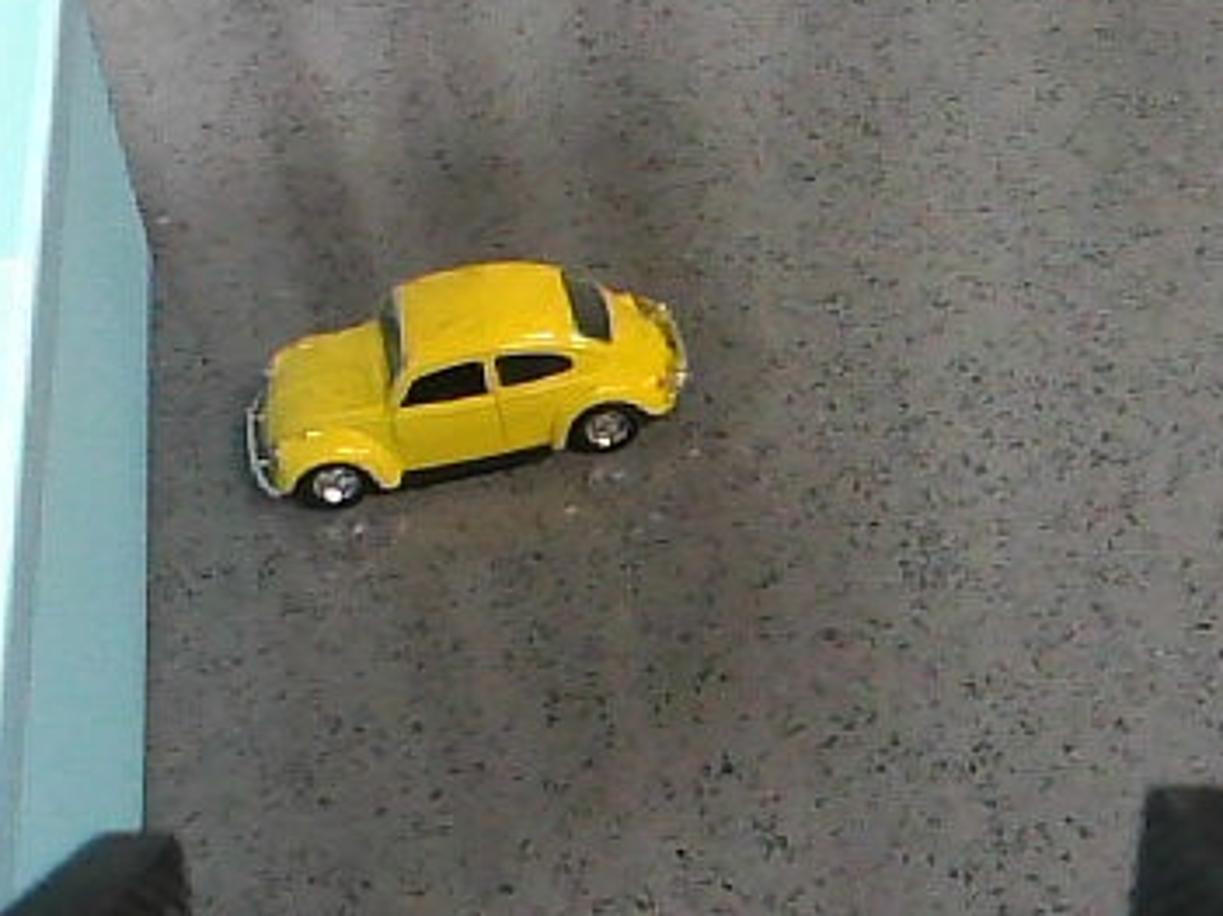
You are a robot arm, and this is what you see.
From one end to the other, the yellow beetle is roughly 4.4 inches.
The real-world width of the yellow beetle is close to 2.0 inches.
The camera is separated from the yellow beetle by 16.2 inches.
